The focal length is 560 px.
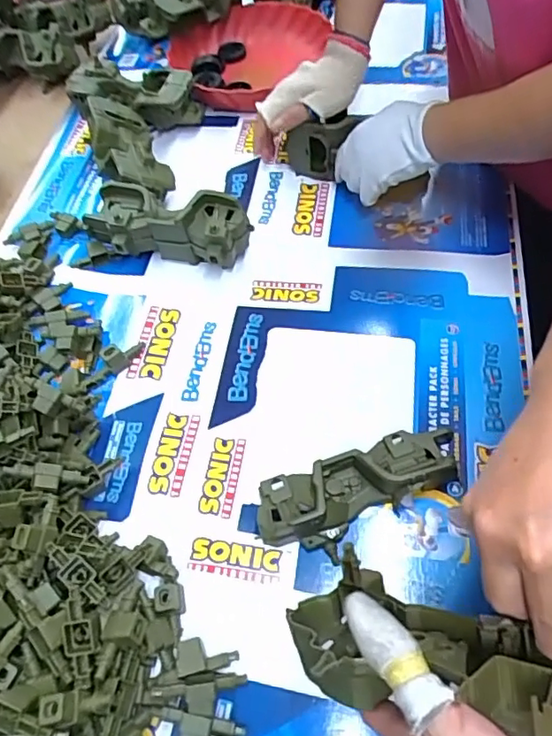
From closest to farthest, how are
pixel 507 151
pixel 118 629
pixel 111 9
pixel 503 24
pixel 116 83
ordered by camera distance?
1. pixel 118 629
2. pixel 503 24
3. pixel 507 151
4. pixel 116 83
5. pixel 111 9

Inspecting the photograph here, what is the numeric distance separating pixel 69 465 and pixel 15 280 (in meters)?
0.228

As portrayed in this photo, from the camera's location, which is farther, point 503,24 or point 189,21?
point 189,21

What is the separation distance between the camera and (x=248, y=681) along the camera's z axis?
41.7 cm

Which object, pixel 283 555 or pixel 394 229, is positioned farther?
pixel 394 229

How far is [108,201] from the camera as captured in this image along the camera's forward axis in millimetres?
629

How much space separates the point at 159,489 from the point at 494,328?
0.372 m

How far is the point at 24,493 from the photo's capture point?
0.454 metres

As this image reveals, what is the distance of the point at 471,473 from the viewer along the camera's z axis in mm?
502

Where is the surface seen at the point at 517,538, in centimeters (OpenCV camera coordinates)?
(10.2, 7.2, 23.8)

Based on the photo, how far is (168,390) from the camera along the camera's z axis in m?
0.565

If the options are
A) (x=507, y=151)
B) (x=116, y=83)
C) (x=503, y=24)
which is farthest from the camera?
(x=116, y=83)

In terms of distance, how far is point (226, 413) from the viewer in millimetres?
552

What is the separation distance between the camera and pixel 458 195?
27.29 inches

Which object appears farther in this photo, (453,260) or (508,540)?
(453,260)

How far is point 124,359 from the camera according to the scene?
577 mm

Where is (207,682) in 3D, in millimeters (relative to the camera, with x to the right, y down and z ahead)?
(-50, 227, 408)

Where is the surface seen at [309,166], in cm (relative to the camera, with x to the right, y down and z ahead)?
(4.2, -25.4, 71.3)

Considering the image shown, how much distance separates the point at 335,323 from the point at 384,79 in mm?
455

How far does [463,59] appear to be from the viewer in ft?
2.020

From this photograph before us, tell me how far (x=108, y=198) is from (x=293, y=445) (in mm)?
346

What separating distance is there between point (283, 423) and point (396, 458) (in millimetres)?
114

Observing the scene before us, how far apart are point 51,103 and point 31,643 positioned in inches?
28.95
